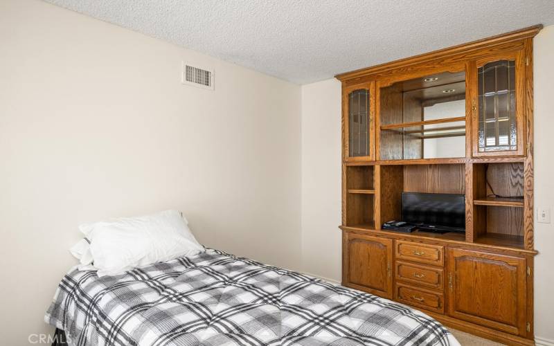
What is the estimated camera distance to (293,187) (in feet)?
13.5

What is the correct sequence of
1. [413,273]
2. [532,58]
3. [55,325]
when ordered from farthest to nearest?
1. [413,273]
2. [532,58]
3. [55,325]

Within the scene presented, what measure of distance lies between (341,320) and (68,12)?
2631 mm

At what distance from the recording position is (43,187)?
7.23 ft

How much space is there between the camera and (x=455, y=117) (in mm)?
3082

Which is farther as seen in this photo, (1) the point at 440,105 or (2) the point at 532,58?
(1) the point at 440,105

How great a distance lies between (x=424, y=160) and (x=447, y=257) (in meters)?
0.89

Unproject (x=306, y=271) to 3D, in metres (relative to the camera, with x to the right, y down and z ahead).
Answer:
(0.37, 1.24, 4.19)

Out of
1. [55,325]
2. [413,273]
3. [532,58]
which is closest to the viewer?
[55,325]

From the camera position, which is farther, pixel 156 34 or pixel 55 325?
pixel 156 34

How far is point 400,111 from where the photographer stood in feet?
11.9

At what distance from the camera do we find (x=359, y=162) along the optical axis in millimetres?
3605

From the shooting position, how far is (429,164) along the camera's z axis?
336 centimetres

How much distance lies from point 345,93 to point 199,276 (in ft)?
8.63

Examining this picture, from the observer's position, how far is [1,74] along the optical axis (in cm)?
204

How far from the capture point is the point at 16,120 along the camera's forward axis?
6.88ft

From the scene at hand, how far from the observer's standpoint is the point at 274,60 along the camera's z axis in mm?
3305

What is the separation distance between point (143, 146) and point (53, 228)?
86 cm

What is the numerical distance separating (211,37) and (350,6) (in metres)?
1.16

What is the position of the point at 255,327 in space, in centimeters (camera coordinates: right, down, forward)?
(-9, 65, 139)

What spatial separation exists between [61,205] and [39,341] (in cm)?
90

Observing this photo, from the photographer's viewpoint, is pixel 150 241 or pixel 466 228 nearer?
pixel 150 241

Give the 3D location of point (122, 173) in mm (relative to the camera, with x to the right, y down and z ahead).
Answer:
(-1196, 3, 2580)
